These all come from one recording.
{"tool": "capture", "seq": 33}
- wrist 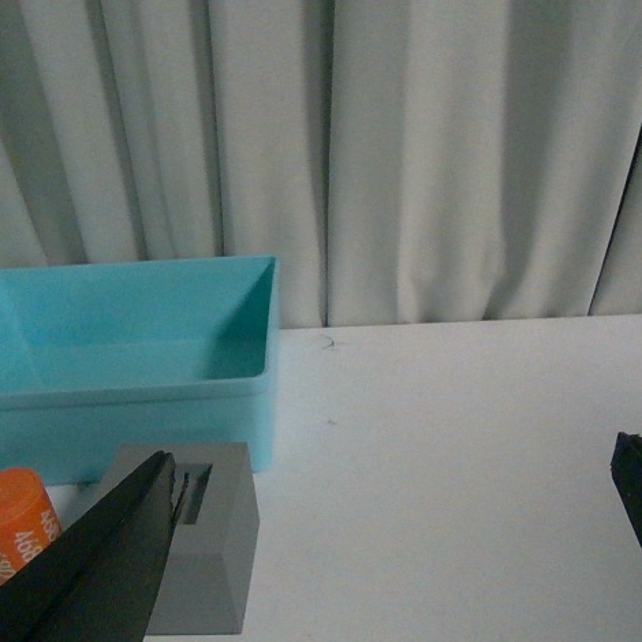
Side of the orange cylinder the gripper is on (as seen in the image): right
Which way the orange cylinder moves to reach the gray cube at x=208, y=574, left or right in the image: right.
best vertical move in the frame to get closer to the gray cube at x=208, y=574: down
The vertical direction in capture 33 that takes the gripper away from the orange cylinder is up.
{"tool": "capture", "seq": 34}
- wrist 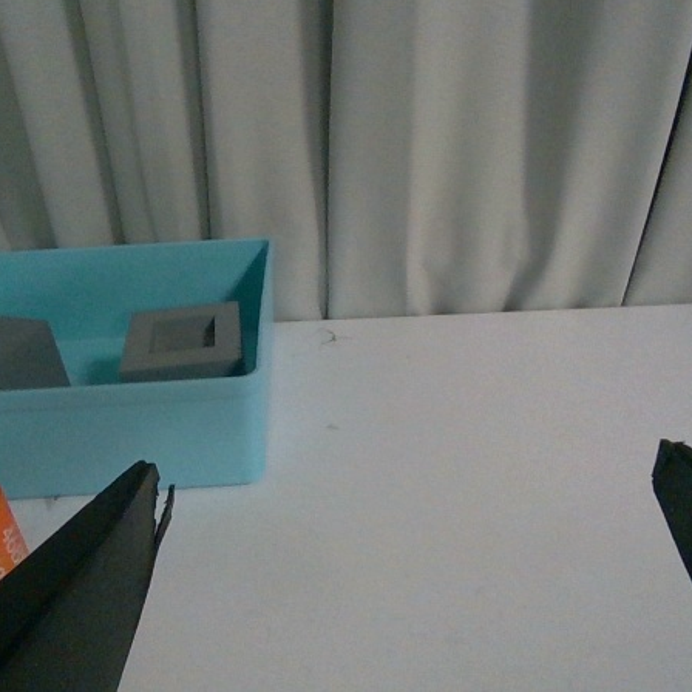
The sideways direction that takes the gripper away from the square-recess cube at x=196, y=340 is right.
